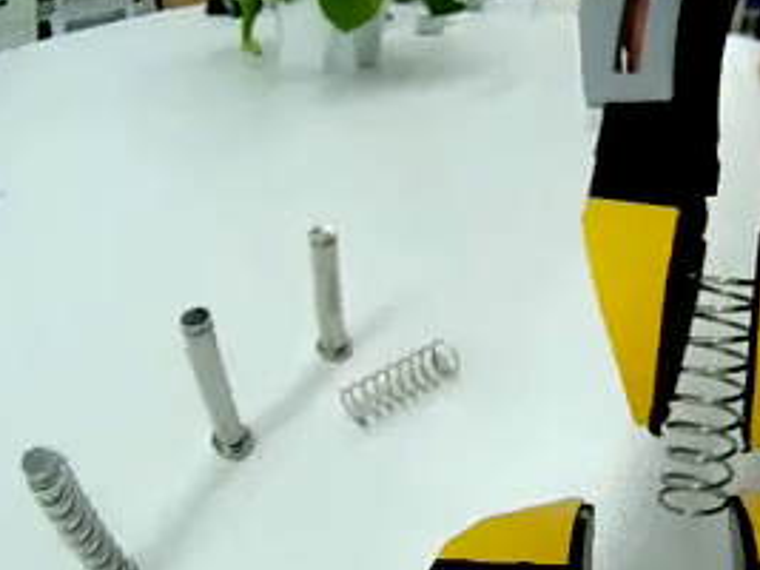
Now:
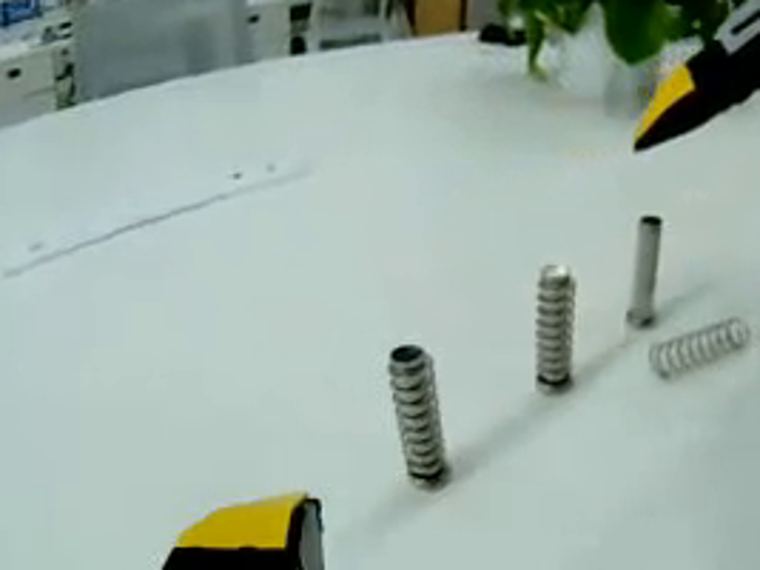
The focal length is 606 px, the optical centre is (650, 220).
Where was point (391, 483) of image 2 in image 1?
out of view
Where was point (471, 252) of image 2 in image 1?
[153, 277]
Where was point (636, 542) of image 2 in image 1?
out of view
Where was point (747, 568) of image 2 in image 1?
out of view
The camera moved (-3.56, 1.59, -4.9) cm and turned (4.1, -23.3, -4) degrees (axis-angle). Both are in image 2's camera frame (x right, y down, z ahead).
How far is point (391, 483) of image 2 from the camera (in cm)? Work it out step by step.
In image 1: out of view, so can't triangulate
Depth ≈ 19.8 cm
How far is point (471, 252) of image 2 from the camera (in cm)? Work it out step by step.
In image 1: (153, 277)
Lens distortion: too large to triangulate
Depth ≈ 37.0 cm
